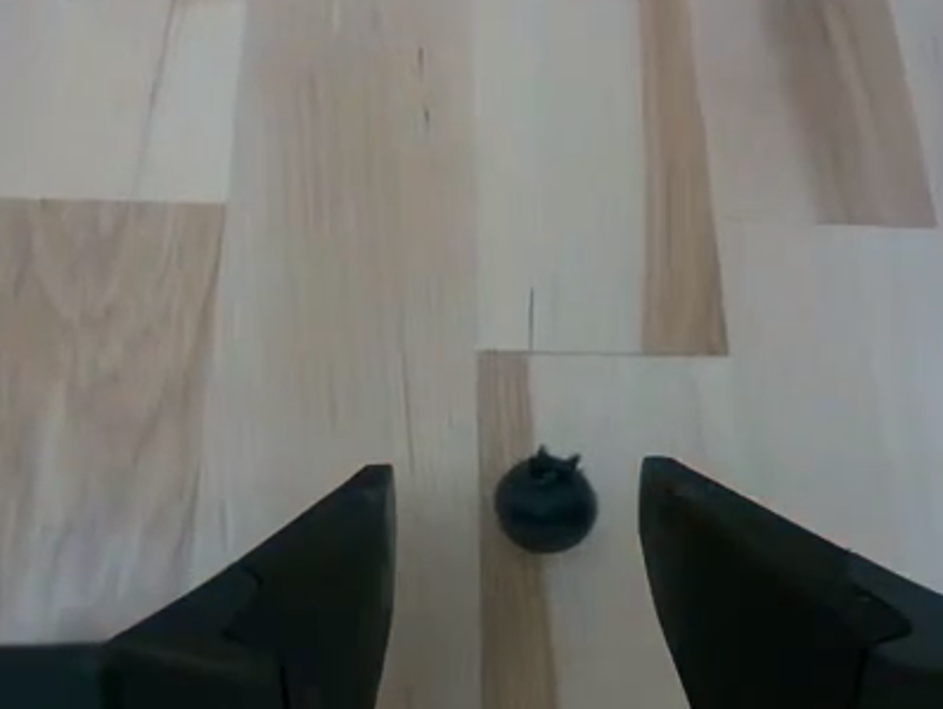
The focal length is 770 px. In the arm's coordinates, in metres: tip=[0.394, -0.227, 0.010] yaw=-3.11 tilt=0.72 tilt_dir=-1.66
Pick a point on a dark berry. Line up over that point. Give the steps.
Dark berry: pixel (543, 503)
Going straight down, the gripper lands at: (507, 502)
Gap right in the picture ≈ 0.005 m
Gap up in the picture ≈ 0.000 m
Picture right, in the arm's axes = (cos(yaw), sin(yaw)) = (cos(-3.11), sin(-3.11)) = (-1.000, -0.032)
Picture up, in the arm's axes = (-sin(yaw), cos(yaw)) = (0.032, -1.000)
Move = gap right × picture right + gap up × picture up = 0.005 × (-1.000, -0.032) + 0.000 × (0.032, -1.000) = (-0.005, 0.000) m
Goal = tip + move = (0.394, -0.227) + (-0.005, 0.000) = (0.389, -0.227) m
Length of the move = √((-0.005)² + 0.000²) = 0.005 m
Lined up before moving (within 0.02 m)? 0.005 < 0.02, so yes
